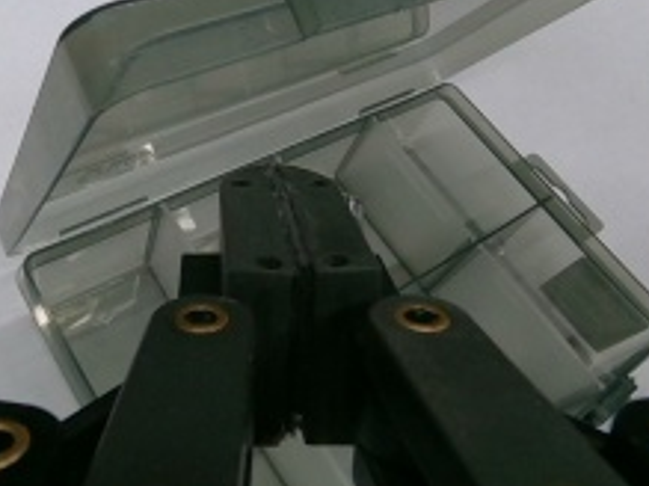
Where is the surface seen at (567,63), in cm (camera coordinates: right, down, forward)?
(14.0, -10.5, 39.6)

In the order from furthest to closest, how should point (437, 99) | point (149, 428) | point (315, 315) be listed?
point (437, 99), point (315, 315), point (149, 428)

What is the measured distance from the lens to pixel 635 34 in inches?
17.21

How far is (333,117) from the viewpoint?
25.4 cm

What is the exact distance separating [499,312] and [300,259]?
0.575ft

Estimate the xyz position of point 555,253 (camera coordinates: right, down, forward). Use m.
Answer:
(0.093, 0.004, 0.280)

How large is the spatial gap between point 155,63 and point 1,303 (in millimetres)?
166

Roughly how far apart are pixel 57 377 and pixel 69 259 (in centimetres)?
4.3

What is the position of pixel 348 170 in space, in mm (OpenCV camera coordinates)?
(9, -32, 283)

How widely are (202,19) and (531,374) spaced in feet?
0.670

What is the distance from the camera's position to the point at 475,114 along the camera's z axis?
0.284 m

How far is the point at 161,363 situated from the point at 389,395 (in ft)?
0.081

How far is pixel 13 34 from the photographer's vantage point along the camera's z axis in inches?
10.80

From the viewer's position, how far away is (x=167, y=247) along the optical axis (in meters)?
0.219

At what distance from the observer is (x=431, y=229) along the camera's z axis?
0.261 metres

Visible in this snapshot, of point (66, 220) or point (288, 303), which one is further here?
point (66, 220)

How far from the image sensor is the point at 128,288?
225 millimetres

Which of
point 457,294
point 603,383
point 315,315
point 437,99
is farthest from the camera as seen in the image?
point 437,99

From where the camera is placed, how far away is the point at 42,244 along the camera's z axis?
0.189 m

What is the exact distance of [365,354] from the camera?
7.8cm

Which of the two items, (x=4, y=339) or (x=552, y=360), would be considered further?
(x=552, y=360)

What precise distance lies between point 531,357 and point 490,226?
72 millimetres

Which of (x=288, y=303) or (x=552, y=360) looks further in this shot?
(x=552, y=360)
